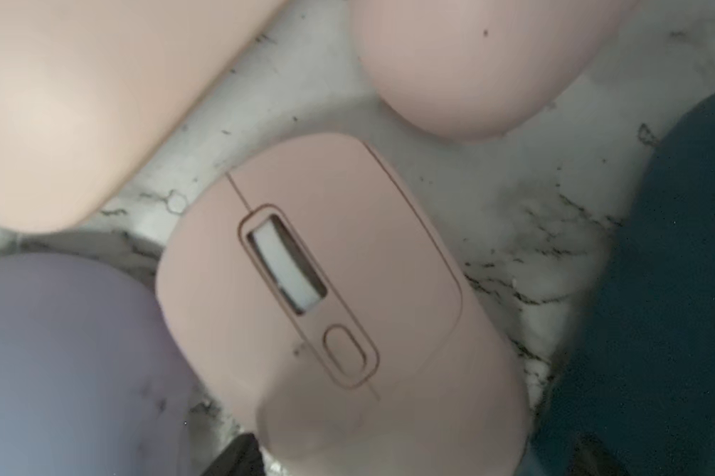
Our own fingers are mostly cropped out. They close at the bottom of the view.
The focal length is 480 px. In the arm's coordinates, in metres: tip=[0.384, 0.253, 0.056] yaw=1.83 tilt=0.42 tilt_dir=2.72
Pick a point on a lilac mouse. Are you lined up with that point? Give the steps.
Lilac mouse: pixel (0, 448)
Where the gripper would land: (386, 375)
Offset right in the picture ≈ -0.079 m
Offset up in the picture ≈ 0.006 m (measured parallel to the ground, though from here the point appears below the landing spot)
Picture right, in the arm's axes = (cos(yaw), sin(yaw)) = (cos(1.83), sin(1.83)) = (-0.256, 0.967)
Picture up, in the arm's axes = (-sin(yaw), cos(yaw)) = (-0.967, -0.256)
Move = offset right · picture right + offset up · picture up = -0.079 · (-0.256, 0.967) + 0.006 · (-0.967, -0.256) = (0.014, -0.078) m
New position = tip + move = (0.384, 0.253) + (0.014, -0.078) = (0.398, 0.175) m
Length of the move = √(0.014² + (-0.078)²) = 0.079 m
Lined up (within 0.02 m)? 0.079 ≥ 0.02, so no
